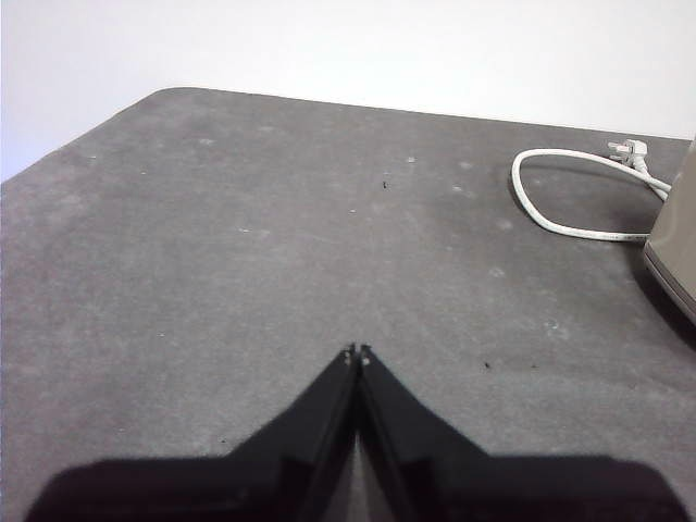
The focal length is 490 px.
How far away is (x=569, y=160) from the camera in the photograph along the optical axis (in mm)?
631

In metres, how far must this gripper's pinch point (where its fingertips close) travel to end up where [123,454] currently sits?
0.166

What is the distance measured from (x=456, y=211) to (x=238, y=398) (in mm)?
296

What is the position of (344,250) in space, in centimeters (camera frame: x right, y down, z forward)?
(-1.0, -0.9, 40.6)

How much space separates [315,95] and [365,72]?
0.275 feet

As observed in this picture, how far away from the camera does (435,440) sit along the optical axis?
3.25 inches

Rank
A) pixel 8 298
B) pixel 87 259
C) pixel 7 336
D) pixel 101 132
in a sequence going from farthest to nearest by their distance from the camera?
pixel 101 132 → pixel 87 259 → pixel 8 298 → pixel 7 336

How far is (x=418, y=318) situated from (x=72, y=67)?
0.707 meters

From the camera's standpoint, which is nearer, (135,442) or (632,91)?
(135,442)

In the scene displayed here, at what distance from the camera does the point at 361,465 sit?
0.241m

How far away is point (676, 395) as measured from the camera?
11.77 inches

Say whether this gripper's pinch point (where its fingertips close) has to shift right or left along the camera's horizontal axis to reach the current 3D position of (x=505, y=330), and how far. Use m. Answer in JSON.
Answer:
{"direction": "right", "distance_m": 0.102}

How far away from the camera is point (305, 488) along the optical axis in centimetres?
6.7

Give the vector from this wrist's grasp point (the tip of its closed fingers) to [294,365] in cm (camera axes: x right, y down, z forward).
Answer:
(-3.7, 3.5, 16.2)

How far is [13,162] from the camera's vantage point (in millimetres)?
832

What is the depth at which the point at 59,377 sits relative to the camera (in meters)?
0.272

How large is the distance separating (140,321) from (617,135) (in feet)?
2.329

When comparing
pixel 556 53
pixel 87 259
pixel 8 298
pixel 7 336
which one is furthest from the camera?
pixel 556 53

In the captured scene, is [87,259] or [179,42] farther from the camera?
[179,42]

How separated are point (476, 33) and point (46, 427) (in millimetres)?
687

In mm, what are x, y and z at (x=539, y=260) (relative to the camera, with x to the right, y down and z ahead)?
(156, -1, 420)

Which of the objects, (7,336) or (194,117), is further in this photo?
(194,117)

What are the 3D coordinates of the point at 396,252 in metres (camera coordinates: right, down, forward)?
(0.034, -0.008, 0.412)

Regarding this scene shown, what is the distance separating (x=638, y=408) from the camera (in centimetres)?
28.8

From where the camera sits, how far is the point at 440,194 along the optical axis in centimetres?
51.6

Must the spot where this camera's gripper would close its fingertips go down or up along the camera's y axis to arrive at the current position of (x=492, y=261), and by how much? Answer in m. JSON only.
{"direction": "up", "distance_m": 0.027}

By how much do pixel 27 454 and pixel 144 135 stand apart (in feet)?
1.435
